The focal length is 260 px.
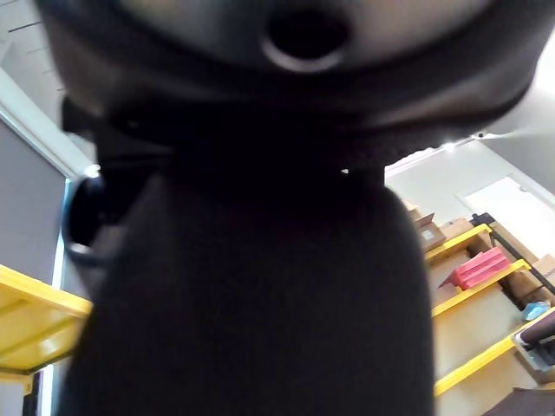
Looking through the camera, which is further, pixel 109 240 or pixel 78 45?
pixel 109 240

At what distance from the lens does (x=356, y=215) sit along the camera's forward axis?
61 millimetres

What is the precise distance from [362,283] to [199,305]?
0.110 feet

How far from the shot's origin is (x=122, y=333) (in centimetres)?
5.1

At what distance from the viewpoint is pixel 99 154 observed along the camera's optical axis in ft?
0.212

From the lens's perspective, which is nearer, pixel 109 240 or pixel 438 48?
pixel 438 48

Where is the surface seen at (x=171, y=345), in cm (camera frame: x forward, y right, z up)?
(4.9, -2.1, -2.5)

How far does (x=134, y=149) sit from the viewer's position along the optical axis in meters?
0.062

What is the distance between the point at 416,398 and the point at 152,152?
78mm

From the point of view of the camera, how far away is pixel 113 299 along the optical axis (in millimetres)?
54

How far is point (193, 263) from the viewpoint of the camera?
0.053 meters

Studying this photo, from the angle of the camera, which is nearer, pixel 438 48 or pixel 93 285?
pixel 438 48

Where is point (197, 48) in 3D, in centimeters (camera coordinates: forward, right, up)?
(4.7, -1.5, 2.9)

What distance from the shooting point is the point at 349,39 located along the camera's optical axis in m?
0.046

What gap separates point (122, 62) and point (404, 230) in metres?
0.069

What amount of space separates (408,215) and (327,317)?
3.4cm

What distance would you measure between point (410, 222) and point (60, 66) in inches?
3.37

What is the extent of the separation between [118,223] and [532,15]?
10.0 cm

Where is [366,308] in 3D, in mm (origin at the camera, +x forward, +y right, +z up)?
(55, 18, -20)

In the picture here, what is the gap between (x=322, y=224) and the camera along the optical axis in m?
0.059

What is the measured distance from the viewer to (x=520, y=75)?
0.052 m
